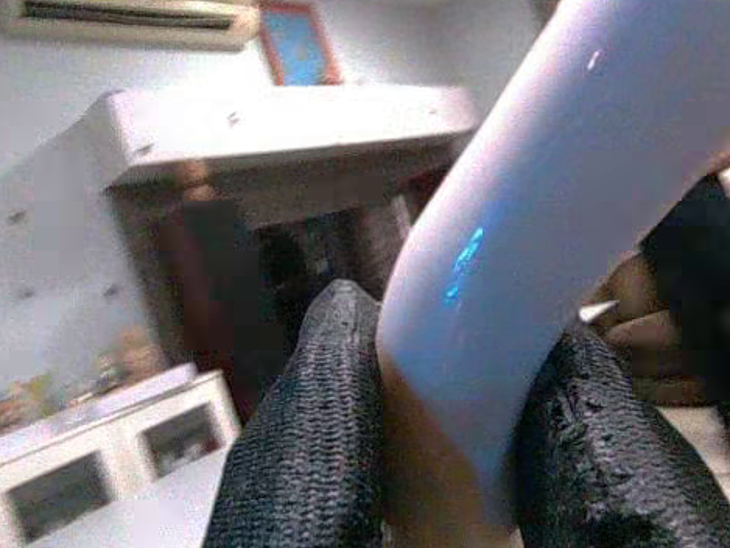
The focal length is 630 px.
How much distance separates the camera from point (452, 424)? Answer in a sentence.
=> The distance between the lens and point (452, 424) is 74 millimeters.
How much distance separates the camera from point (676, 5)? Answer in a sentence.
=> The distance between the lens and point (676, 5) is 63 millimeters.
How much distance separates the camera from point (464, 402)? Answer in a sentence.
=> The distance between the lens and point (464, 402) is 73 millimeters.
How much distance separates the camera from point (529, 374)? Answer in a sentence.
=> The distance between the lens and point (529, 374) is 72 millimeters.
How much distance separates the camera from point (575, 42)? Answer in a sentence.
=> The distance between the lens and point (575, 42) is 67 millimeters.
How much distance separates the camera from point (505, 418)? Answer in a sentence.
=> The distance between the lens and point (505, 418) is 73 millimeters.
